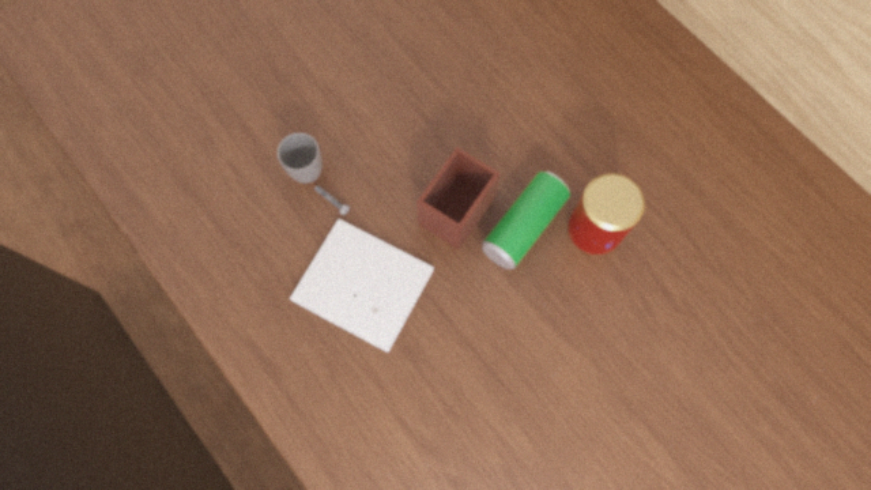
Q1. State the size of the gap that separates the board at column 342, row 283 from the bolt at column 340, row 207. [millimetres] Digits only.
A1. 9

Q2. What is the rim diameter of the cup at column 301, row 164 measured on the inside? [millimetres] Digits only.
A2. 51

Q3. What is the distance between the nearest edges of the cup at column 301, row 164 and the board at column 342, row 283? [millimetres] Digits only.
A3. 69

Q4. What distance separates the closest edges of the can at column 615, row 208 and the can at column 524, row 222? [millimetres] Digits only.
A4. 15

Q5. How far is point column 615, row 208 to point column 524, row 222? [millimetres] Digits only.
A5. 117

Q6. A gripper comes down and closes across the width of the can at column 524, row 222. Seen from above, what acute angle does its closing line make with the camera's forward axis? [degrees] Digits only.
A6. 52

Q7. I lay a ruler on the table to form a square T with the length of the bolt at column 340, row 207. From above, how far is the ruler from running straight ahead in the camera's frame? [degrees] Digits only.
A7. 39

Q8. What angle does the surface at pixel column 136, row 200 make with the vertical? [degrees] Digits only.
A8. 90

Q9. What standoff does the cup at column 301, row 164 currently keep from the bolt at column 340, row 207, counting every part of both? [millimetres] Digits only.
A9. 11

